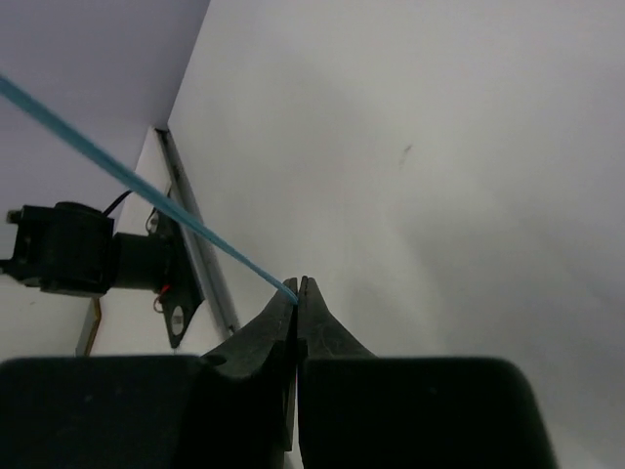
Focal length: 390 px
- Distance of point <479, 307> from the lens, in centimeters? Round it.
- 16cm.
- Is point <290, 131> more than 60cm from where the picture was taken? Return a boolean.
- False
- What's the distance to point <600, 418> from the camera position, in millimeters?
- Somewhere near 121mm.
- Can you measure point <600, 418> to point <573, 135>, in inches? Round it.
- I get 4in.
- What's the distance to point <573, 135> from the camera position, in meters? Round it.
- Looks like 0.14m.
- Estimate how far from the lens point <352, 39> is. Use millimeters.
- It's about 250mm away.
